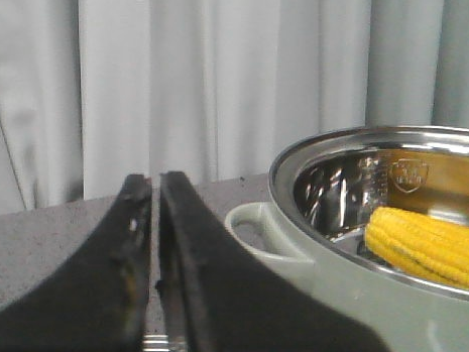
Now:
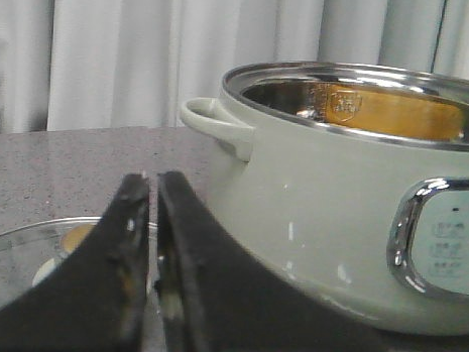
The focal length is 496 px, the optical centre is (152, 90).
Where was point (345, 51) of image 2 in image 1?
[399, 79]
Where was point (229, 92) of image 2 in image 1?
[279, 203]
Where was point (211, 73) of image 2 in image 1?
[252, 120]
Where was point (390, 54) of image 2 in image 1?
[451, 76]
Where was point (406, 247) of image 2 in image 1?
out of view
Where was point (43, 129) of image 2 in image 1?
[80, 198]
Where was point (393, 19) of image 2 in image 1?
[451, 38]
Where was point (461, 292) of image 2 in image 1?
out of view
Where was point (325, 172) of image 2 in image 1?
[406, 328]
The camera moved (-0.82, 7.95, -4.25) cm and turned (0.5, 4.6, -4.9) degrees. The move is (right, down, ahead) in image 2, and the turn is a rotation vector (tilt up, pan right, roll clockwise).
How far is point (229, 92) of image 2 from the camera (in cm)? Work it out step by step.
Match in image 1: (279, 203)
Lens distortion: small
Without the rotation = (279, 203) rotated by (-0.5, -4.6, 4.9) degrees = (228, 214)
Shift in y = 214 - 92 = 122 px
Pixels from centre = 214 - 90 = 124 px
Depth = (focal length * move down - pixels from centre * move ahead) / shift = (496 * 7.95 - 124 * (-4.25)) / 122 = (3943.2 - (-527)) / 122 = 4470.2 / 122 = 36.6 cm
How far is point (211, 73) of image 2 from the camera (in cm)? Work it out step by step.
Match in image 1: (252, 120)
Lens distortion: small
Without the rotation = (252, 120) rotated by (-0.5, -4.6, 4.9) degrees = (208, 131)
Shift in y = 131 - 73 = 58 px
Pixels from centre = 131 - 90 = 41 px
Depth = (focal length * move down - pixels from centre * move ahead) / shift = (496 * 7.95 - 41 * (-4.25)) / 58 = (3943.2 - (-174.25)) / 58 = 4117.45 / 58 = 71.0 cm
